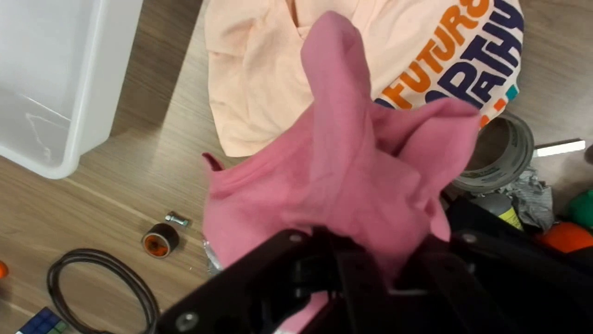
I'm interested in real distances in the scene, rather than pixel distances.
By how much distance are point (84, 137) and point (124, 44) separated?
12.0 centimetres

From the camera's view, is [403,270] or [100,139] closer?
[403,270]

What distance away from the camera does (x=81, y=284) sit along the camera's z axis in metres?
0.64

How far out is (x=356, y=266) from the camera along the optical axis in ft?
0.32

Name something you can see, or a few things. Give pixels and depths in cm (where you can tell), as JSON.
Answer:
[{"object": "tape roll", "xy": [498, 152], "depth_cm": 39.3}, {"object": "pink cloth", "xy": [343, 176]}, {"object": "peach shirt", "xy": [259, 83], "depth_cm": 40.8}]

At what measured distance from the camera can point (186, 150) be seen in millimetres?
483

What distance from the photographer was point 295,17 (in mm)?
378

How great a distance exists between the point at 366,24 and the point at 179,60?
0.24 metres

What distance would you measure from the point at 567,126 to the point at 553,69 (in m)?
0.07

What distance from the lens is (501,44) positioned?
0.32 m

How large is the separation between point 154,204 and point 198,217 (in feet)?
0.25

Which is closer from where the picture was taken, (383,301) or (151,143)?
(383,301)

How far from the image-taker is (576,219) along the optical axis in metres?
0.39

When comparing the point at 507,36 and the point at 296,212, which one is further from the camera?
the point at 507,36

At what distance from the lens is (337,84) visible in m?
0.14

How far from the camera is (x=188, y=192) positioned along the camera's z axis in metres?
0.51

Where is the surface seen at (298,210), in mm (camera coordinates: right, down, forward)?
(0, 17, 138)

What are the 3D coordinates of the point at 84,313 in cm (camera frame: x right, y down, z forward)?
(-42.1, 28.5, 67.3)
